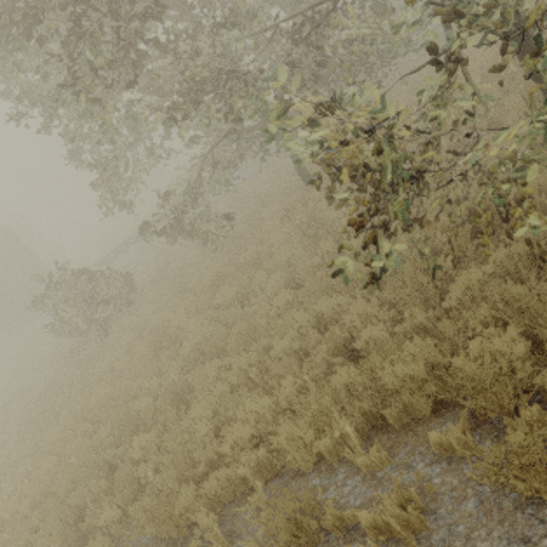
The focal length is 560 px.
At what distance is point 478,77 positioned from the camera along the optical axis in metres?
12.9

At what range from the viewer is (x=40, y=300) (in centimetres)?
1604

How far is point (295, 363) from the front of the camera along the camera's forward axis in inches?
316

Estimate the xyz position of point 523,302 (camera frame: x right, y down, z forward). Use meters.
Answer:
(2.49, 0.32, 5.89)

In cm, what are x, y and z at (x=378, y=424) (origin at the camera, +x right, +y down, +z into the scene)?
(119, 177, 645)

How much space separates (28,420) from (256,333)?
29.1 feet

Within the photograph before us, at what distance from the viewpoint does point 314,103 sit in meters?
5.70

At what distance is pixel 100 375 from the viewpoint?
13.9m

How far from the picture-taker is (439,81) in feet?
20.8

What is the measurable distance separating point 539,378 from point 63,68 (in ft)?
31.4

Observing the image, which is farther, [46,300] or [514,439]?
[46,300]

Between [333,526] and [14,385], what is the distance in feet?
63.3

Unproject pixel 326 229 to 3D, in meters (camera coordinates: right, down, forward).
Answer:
(1.06, -0.88, 12.11)

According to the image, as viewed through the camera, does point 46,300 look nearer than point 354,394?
No

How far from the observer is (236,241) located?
15.1m

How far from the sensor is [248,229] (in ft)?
52.1

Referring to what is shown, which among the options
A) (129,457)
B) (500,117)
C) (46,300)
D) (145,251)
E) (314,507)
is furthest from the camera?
(145,251)

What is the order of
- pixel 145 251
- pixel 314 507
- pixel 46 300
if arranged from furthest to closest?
pixel 145 251, pixel 46 300, pixel 314 507

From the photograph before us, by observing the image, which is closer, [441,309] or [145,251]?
[441,309]

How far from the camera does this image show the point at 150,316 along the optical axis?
15.6 metres

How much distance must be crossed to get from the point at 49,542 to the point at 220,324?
4924mm
